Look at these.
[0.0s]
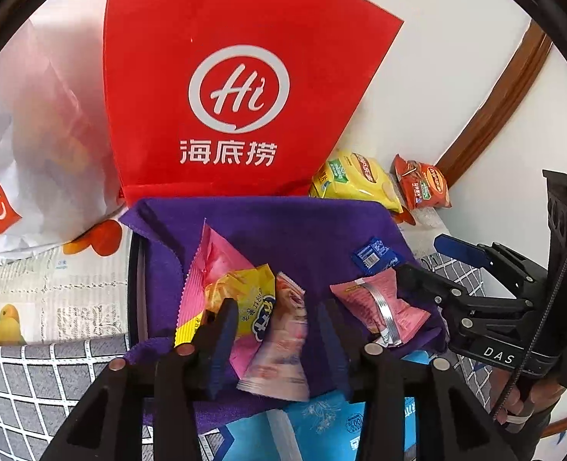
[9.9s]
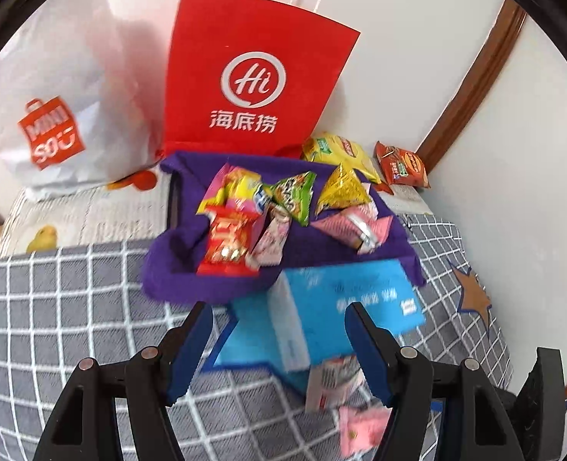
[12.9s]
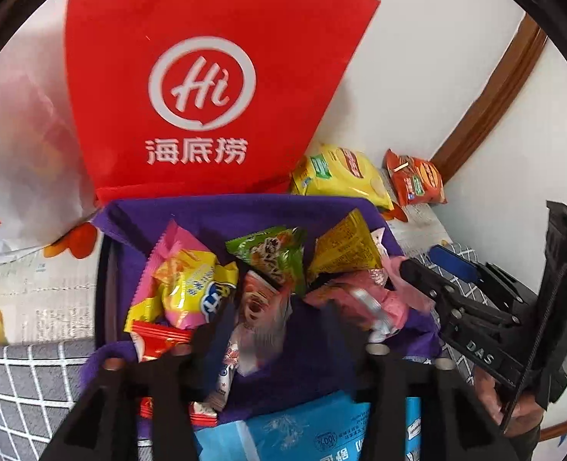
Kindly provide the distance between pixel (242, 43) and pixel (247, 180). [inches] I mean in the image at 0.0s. 5.8 inches
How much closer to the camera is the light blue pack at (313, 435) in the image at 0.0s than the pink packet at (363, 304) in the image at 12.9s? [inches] 3.4 inches
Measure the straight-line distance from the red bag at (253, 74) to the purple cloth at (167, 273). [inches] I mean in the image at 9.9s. 10.1 inches
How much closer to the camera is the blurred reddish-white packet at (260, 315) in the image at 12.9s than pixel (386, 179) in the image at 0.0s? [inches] 8.1 inches
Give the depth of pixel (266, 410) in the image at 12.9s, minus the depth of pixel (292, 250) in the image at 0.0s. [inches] -5.6 inches
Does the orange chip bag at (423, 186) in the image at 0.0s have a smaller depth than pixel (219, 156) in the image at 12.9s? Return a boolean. false
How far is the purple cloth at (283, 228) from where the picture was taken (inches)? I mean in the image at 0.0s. 11.2 inches
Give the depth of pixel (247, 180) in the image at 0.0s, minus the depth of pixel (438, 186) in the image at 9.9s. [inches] -14.0 inches
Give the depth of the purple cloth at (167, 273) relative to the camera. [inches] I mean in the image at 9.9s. 7.3 inches
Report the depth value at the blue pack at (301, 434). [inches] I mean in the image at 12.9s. 4.2 inches
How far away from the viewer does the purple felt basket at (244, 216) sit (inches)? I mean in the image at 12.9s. 10.3 inches
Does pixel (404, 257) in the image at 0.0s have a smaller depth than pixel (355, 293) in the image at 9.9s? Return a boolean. false
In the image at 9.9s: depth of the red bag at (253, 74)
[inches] 10.0 inches
